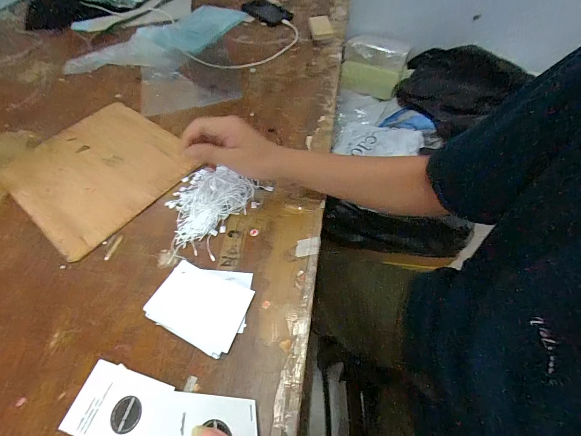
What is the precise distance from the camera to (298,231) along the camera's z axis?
15.49 inches

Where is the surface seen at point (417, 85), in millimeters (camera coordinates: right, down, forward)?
(477, -501, 1136)

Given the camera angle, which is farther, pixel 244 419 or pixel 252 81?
pixel 252 81

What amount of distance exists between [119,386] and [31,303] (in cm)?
17.0

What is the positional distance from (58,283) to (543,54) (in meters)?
1.634

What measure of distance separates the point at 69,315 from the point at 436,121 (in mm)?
1126

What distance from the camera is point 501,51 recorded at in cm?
113.6

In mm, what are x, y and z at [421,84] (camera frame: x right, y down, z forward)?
(492, -509, 1141)

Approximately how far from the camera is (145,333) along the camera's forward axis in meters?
0.318

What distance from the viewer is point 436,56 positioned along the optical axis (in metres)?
1.159

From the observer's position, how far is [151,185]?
1.465 feet

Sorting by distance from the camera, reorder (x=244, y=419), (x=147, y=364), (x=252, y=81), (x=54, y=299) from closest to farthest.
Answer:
(x=244, y=419) → (x=147, y=364) → (x=54, y=299) → (x=252, y=81)

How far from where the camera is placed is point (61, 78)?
2.125 ft

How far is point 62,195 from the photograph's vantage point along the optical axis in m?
0.436

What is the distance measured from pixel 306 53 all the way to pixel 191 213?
0.523 metres

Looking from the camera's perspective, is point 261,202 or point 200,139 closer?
point 200,139

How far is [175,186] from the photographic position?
44.3 cm

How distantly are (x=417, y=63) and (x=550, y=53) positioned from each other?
482mm

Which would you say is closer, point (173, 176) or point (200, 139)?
point (200, 139)

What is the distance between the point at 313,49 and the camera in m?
0.682

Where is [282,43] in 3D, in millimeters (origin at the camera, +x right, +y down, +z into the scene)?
(-22, -418, 695)

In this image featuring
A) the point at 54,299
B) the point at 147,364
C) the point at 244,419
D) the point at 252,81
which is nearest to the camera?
the point at 244,419

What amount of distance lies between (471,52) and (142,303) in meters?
1.374
